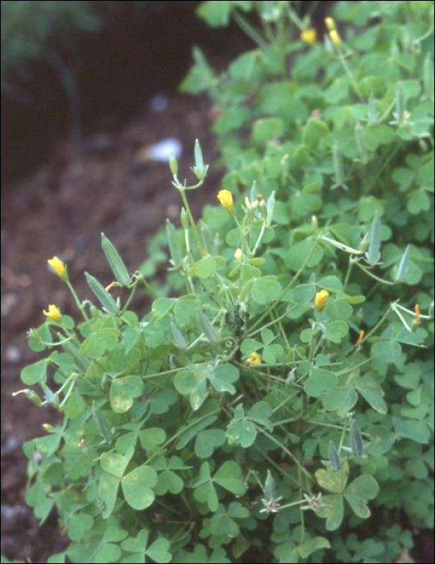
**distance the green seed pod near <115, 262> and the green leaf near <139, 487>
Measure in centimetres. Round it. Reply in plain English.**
Straight line: 6 cm.

